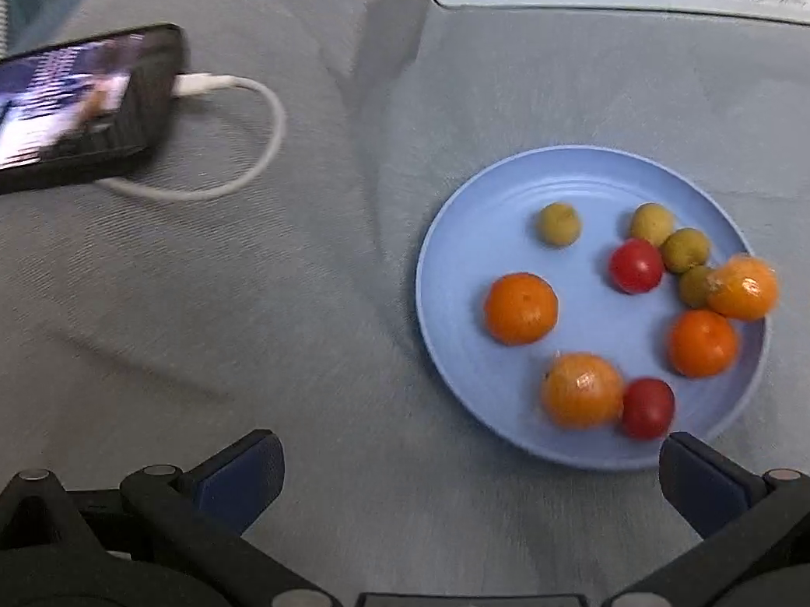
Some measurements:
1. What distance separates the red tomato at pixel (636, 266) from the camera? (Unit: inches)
12.4
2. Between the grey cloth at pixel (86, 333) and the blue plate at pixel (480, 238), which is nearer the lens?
grey cloth
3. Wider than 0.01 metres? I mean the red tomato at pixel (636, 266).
yes
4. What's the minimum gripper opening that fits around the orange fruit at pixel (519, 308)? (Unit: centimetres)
3.9
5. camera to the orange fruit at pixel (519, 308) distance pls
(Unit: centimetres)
29.4
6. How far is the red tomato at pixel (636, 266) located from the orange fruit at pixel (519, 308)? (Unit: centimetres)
7.5
